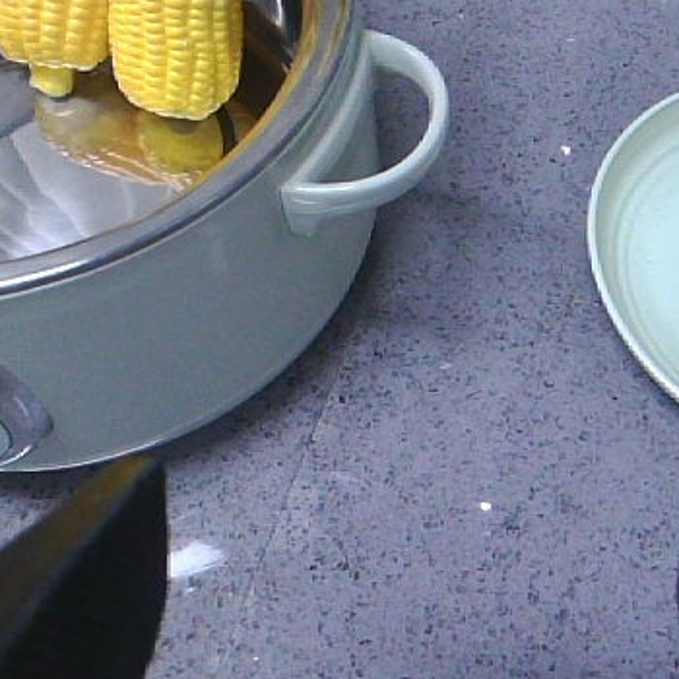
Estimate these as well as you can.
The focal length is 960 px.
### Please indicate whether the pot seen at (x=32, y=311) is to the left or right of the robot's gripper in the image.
Left

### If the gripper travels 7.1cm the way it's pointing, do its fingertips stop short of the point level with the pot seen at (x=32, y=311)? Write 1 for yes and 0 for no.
1

